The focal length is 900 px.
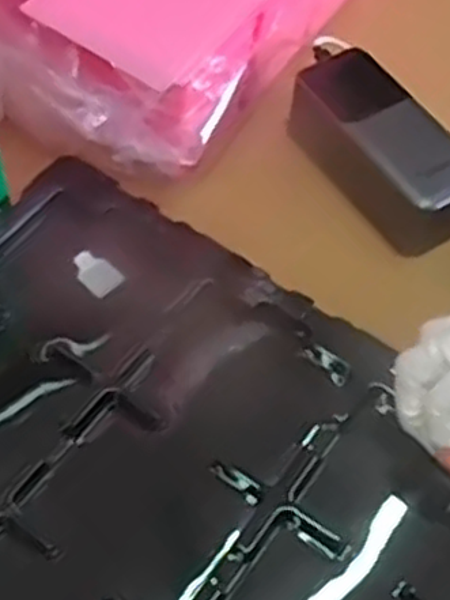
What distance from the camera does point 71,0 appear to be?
1.501 ft

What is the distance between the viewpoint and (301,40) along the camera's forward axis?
0.625m

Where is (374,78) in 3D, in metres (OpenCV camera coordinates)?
(0.093, -0.138, 0.569)

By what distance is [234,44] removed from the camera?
21.29 inches

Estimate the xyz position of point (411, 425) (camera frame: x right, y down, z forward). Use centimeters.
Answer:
(8.8, 5.9, 42.6)

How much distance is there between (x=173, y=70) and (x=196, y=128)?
90 millimetres

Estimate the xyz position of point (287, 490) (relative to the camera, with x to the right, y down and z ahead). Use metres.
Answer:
(0.029, 0.090, 0.420)

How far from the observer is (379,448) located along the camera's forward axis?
1.555ft

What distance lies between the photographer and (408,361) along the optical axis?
42.8 cm

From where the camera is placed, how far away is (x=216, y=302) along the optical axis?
48.2 cm

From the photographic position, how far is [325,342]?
1.572ft

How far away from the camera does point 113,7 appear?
1.521ft

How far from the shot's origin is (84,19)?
0.451 m
